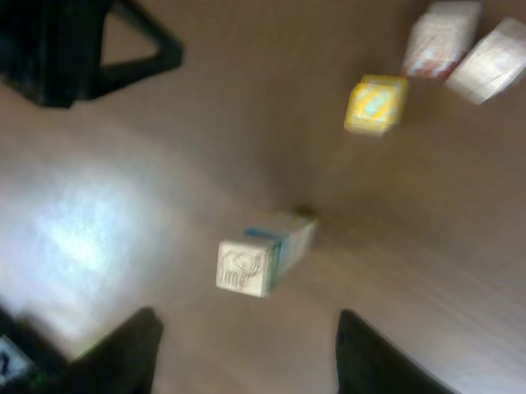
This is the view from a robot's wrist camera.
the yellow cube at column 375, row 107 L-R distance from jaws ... 9.3 cm to the right.
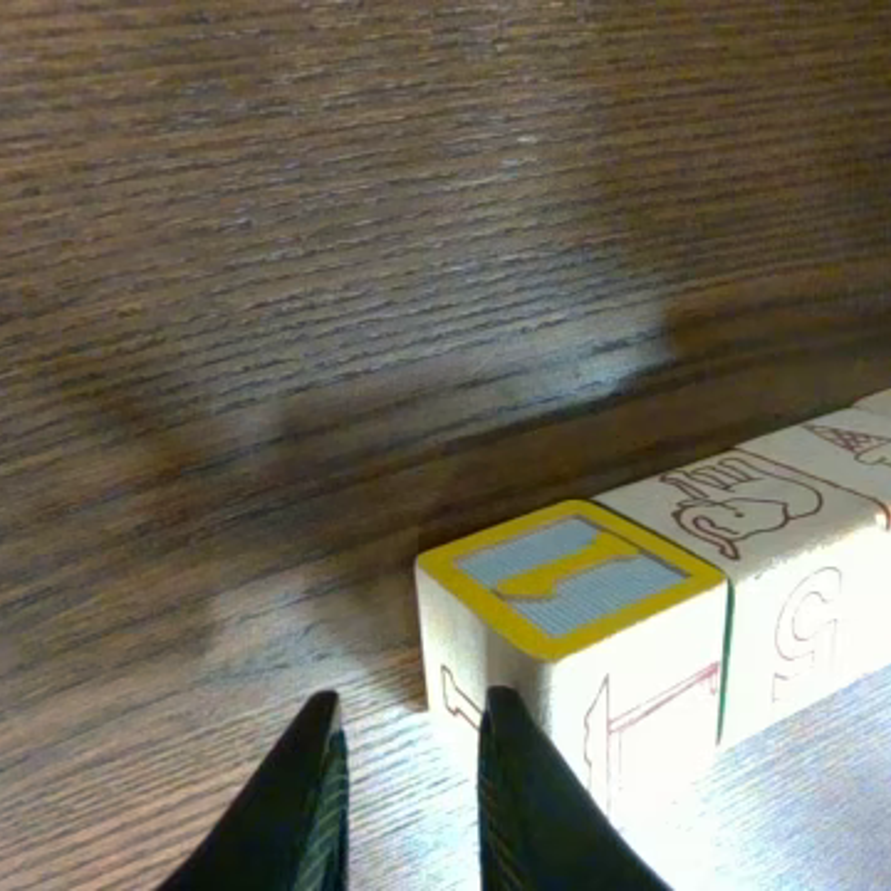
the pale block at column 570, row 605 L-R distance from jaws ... 1.9 cm to the right.
